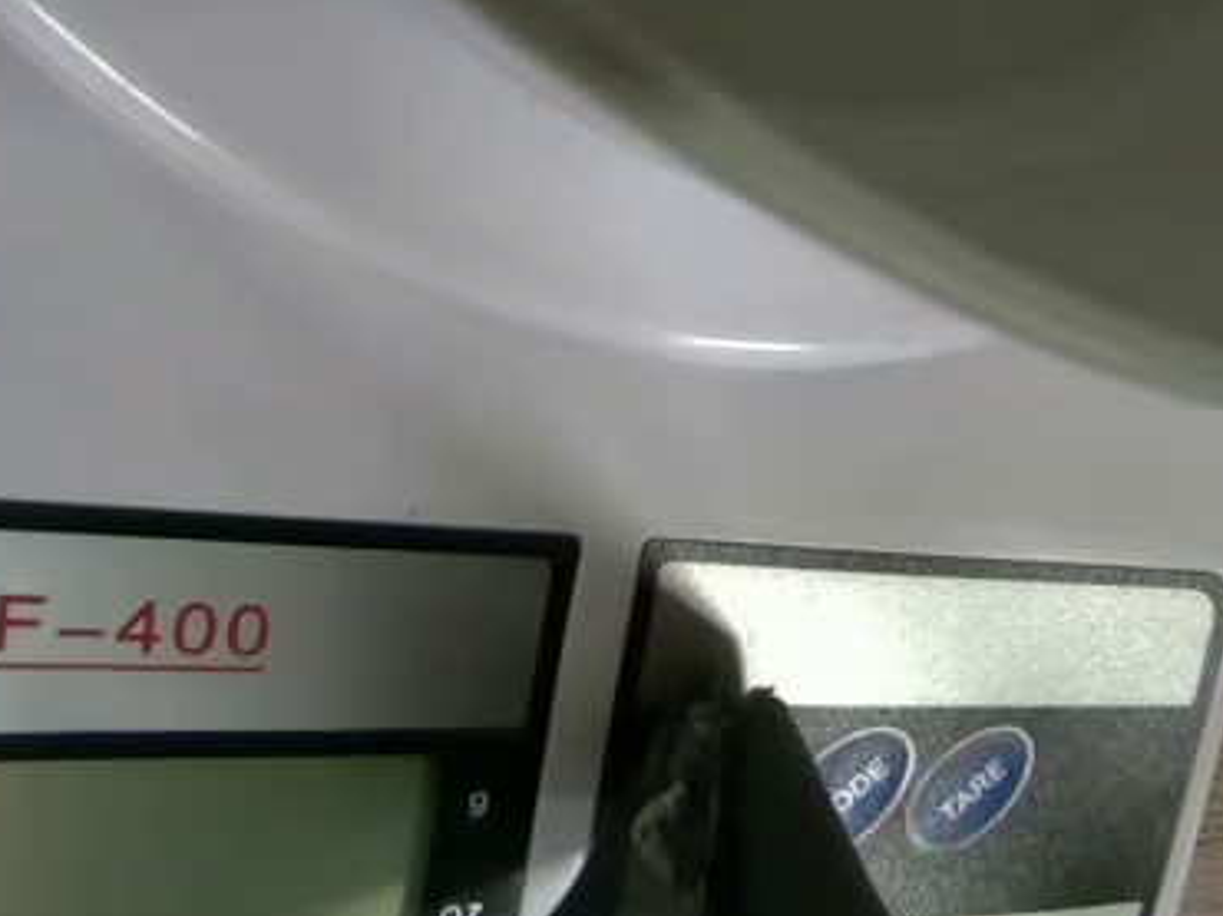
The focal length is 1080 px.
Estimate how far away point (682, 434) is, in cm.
9.4
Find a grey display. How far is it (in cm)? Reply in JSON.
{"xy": [54, 861], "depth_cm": 8.0}
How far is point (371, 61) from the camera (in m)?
0.08
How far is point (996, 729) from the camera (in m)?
0.11
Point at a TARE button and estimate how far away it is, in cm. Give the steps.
Position in the image: (973, 775)
Edges: (916, 844), (1026, 734)
Size in the image = sqrt((1026 - 916)^2 + (844 - 734)^2) = 156 px
True size ≈ 1.6 cm
Depth = focal length * true size / size in the image = 1080 * 1.6 / 156 = 11.1 cm
